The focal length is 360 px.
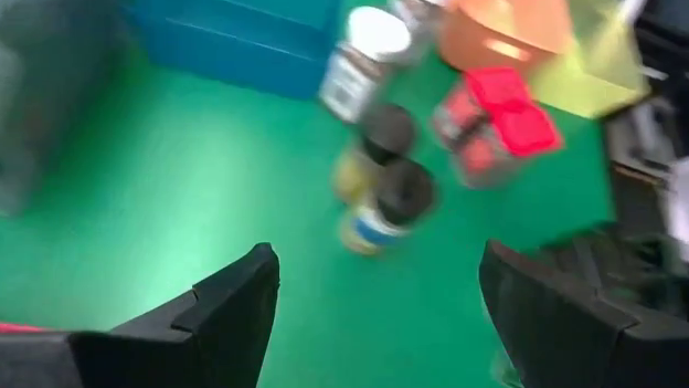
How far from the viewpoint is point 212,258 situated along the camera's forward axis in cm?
29.2

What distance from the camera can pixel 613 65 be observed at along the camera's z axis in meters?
0.492

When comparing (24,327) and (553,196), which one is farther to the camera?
(553,196)

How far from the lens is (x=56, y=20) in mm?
242

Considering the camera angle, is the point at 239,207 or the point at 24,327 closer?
the point at 24,327

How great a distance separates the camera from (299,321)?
0.292 m

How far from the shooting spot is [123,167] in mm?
300

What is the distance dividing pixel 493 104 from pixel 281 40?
23.6 centimetres

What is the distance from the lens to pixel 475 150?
0.361m

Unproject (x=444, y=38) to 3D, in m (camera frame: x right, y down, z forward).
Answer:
(0.123, -0.192, 0.441)

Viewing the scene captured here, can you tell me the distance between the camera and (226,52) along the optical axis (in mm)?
318

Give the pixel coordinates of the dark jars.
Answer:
(398, 166)

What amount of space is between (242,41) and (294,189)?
0.135m

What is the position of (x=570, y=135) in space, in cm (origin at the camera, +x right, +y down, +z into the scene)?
(30.3, -7.8, 47.6)

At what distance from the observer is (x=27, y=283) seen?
0.251 metres

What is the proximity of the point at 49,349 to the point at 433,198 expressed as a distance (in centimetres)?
22.8

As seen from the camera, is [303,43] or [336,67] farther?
[303,43]

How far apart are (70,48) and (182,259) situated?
17.8cm
